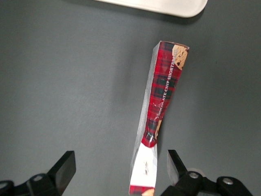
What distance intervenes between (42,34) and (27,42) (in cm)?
3.1

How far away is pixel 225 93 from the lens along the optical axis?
29.5 centimetres

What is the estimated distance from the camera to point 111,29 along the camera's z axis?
0.27 meters

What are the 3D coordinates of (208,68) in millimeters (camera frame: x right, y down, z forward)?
(140, -57, 286)

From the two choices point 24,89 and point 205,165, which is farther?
point 205,165

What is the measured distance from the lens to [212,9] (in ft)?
0.88

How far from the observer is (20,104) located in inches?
11.54

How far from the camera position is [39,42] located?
27.4 cm

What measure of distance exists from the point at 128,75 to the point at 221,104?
18.4 centimetres

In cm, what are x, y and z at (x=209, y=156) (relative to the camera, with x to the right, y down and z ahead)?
(15.8, 11.3, 31.8)

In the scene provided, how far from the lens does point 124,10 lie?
0.875ft

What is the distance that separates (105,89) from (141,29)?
12.3 centimetres

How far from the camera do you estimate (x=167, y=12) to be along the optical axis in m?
0.27

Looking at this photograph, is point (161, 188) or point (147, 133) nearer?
point (147, 133)

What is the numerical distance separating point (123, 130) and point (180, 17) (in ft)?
0.74

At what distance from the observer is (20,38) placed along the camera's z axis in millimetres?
272

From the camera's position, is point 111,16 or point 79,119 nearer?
point 111,16

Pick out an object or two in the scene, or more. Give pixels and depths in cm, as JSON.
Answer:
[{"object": "red cookie box", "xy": [159, 114], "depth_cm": 21.2}]
